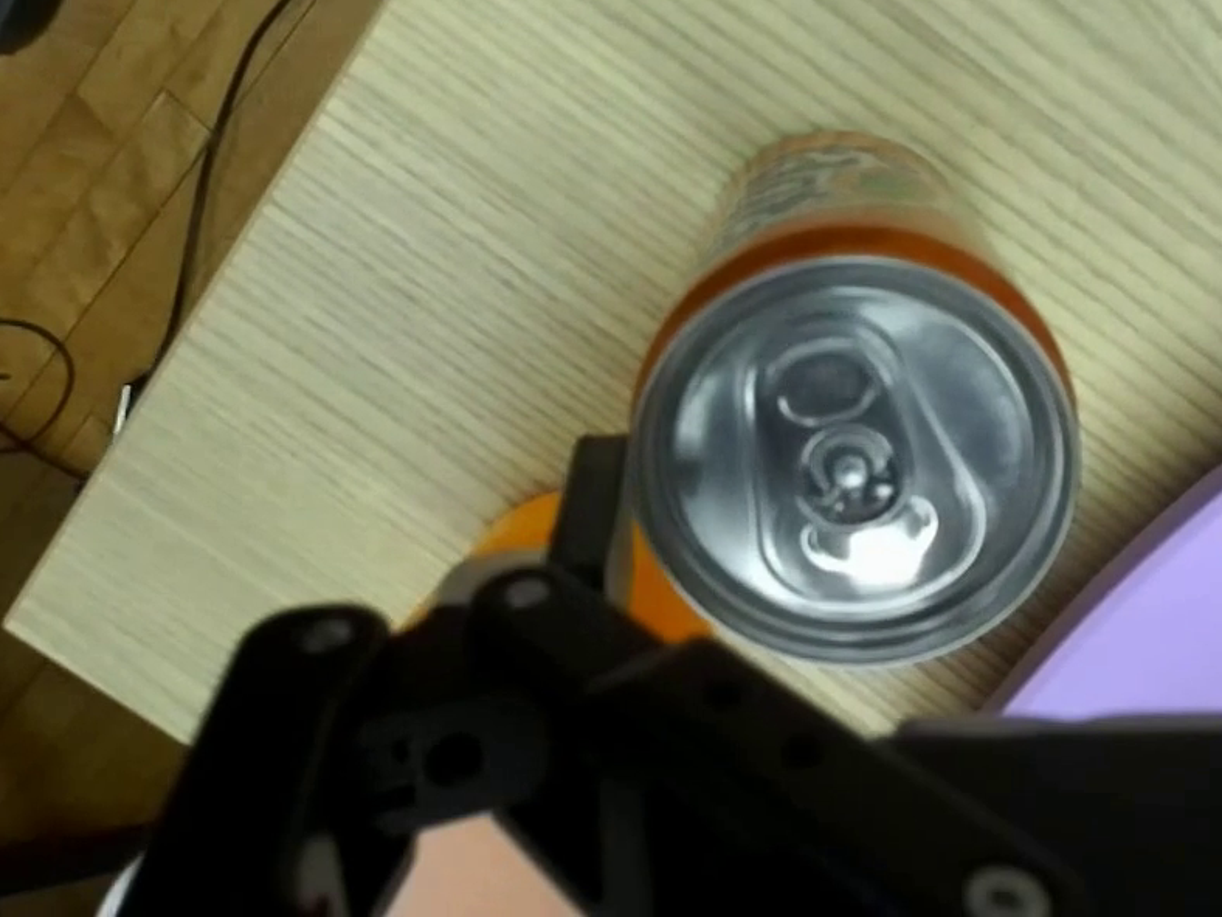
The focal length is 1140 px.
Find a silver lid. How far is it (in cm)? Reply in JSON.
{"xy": [855, 433], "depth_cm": 14.0}
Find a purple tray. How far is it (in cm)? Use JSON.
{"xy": [1171, 640], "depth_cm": 25.1}
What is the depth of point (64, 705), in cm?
119.7
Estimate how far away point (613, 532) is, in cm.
13.2
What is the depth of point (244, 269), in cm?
24.9
